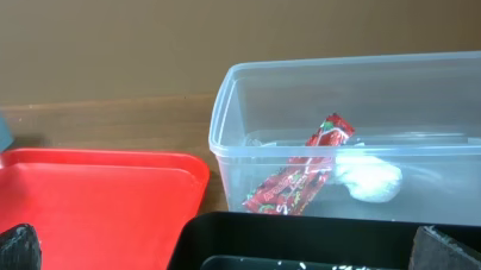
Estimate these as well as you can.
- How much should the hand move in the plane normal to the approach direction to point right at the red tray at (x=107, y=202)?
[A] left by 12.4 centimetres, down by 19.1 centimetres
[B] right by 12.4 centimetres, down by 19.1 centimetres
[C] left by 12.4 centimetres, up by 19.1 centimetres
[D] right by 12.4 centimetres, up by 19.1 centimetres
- A
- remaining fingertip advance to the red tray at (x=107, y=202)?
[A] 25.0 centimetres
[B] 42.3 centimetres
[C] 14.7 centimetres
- A
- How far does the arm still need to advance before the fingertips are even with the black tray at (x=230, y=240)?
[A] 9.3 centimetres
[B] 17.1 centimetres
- B
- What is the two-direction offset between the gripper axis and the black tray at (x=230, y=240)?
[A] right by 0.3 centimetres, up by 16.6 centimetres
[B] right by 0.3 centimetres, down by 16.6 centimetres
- B
